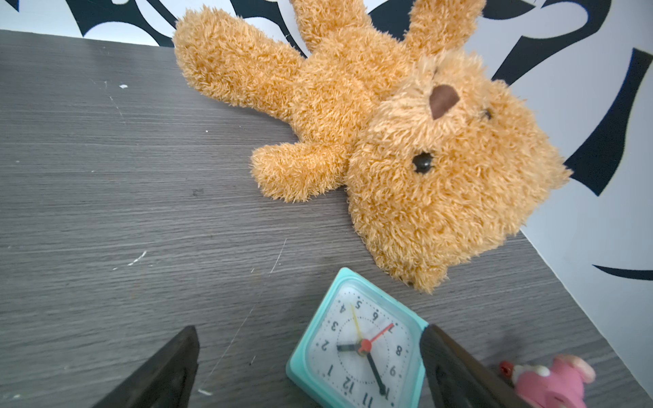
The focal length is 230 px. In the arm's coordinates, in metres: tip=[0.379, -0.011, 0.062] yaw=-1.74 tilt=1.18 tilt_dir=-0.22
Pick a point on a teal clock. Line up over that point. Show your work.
Teal clock: at (361, 346)
Where the gripper would land: (310, 347)
Gap right in the image: about 0.025 m
Gap up in the image: about 0.001 m
Image right, in the arm's axes = (cos(yaw), sin(yaw)) = (cos(-1.74), sin(-1.74)) = (-0.168, -0.986)
Image up, in the arm's axes = (-sin(yaw), cos(yaw)) = (0.986, -0.168)
Move = gap right * image right + gap up * image up = 0.025 * (-0.168, -0.986) + 0.001 * (0.986, -0.168) = (-0.003, -0.025) m
Goal = tip + move = (0.379, -0.011) + (-0.003, -0.025) = (0.376, -0.036) m
Length of the move = sqrt((-0.003)^2 + (-0.025)^2) = 0.025 m
Lined up before moving (within 0.02 m)? 0.025 >= 0.02, so no
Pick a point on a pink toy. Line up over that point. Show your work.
Pink toy: at (552, 381)
Where the gripper would land: (310, 347)
Gap right in the image: about 0.132 m
Gap up in the image: about -0.010 m
Image right, in the arm's axes = (cos(yaw), sin(yaw)) = (cos(-1.74), sin(-1.74)) = (-0.168, -0.986)
Image up, in the arm's axes = (-sin(yaw), cos(yaw)) = (0.986, -0.168)
Move = gap right * image right + gap up * image up = 0.132 * (-0.168, -0.986) + (-0.010) * (0.986, -0.168) = (-0.032, -0.128) m
Goal = tip + move = (0.379, -0.011) + (-0.032, -0.128) = (0.347, -0.139) m
Length of the move = sqrt((-0.032)^2 + (-0.128)^2) = 0.132 m
Lined up before moving (within 0.02 m)? 0.132 >= 0.02, so no
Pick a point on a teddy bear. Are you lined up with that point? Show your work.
Teddy bear: at (407, 141)
Where the gripper would land: (310, 347)
Gap right in the image: about 0.049 m
Gap up in the image: about 0.089 m
Image right, in the arm's axes = (cos(yaw), sin(yaw)) = (cos(-1.74), sin(-1.74)) = (-0.168, -0.986)
Image up, in the arm's axes = (-sin(yaw), cos(yaw)) = (0.986, -0.168)
Move = gap right * image right + gap up * image up = 0.049 * (-0.168, -0.986) + 0.089 * (0.986, -0.168) = (0.080, -0.063) m
Goal = tip + move = (0.379, -0.011) + (0.080, -0.063) = (0.459, -0.074) m
Length of the move = sqrt(0.080^2 + (-0.063)^2) = 0.102 m
Lined up (within 0.02 m)? 0.102 >= 0.02, so no
